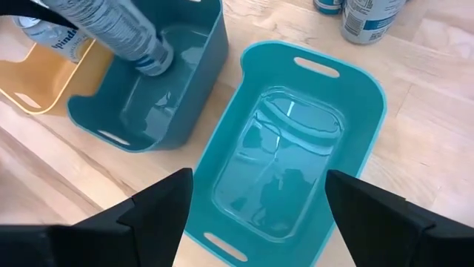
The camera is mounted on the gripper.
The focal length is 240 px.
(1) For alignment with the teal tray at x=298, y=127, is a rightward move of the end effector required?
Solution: Yes
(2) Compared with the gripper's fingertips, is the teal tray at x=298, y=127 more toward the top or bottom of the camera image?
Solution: The teal tray at x=298, y=127 is closer to the top edge than the gripper's fingertips.
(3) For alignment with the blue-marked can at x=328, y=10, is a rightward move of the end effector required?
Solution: Yes
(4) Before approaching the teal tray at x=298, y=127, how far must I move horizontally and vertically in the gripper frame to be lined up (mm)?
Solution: Aligning the claw with the teal tray at x=298, y=127 in the gripper's frame takes 63 mm to the right and 37 mm down.
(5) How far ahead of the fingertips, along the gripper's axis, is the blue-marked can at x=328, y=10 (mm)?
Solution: The gripper's remaining advance to be level with the blue-marked can at x=328, y=10 is 246 mm.
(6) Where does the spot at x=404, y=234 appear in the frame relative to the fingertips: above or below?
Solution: In the frame, the spot at x=404, y=234 is below the fingertips.
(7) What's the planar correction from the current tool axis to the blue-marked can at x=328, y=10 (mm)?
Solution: Aligning the claw with the blue-marked can at x=328, y=10 in the gripper's own frame takes 105 mm to the right and 98 mm up.
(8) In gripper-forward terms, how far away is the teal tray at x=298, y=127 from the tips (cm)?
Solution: Moving straight along its axis, the tool tip reaches the level of the teal tray at x=298, y=127 after 17.9 cm.
